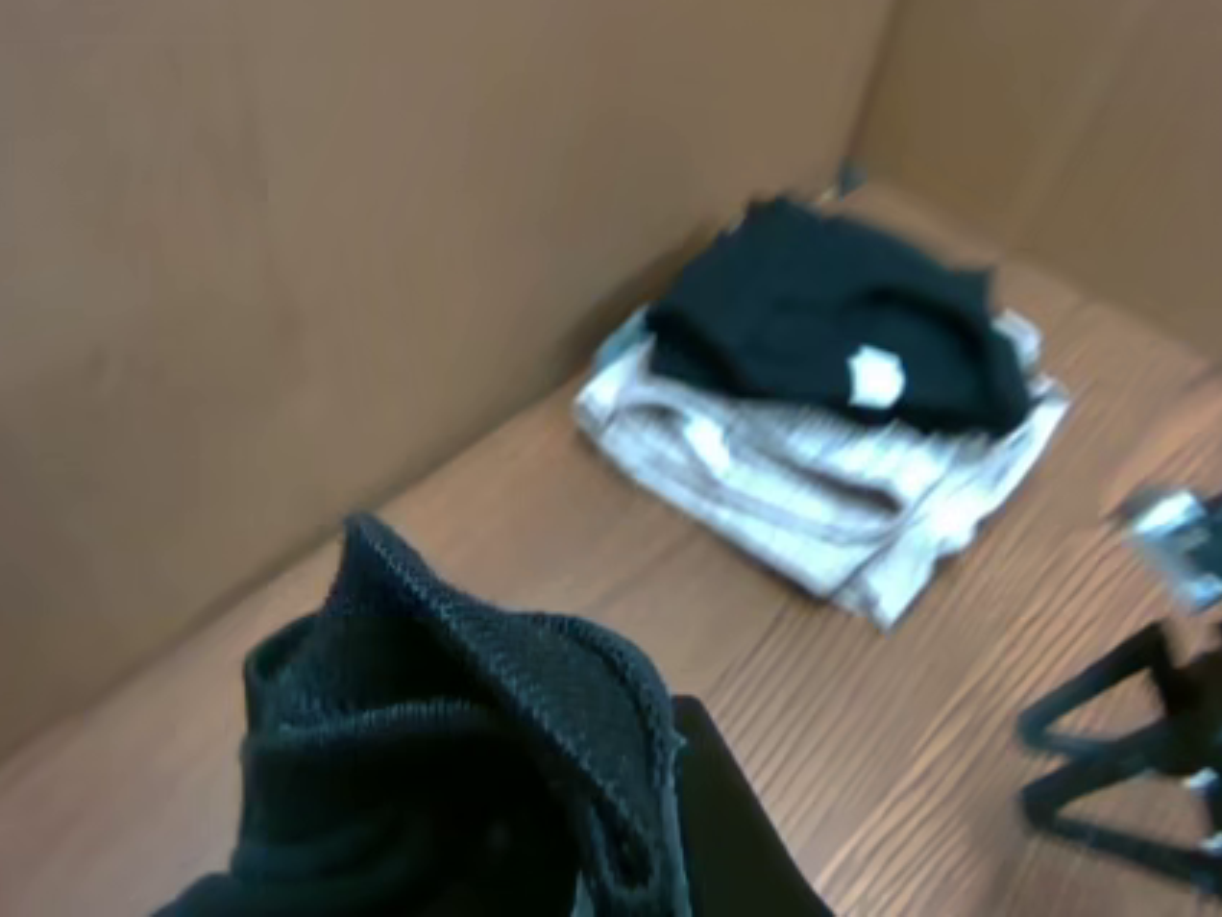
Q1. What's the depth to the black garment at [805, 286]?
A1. 654 millimetres

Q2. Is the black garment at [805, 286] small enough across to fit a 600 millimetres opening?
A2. Yes

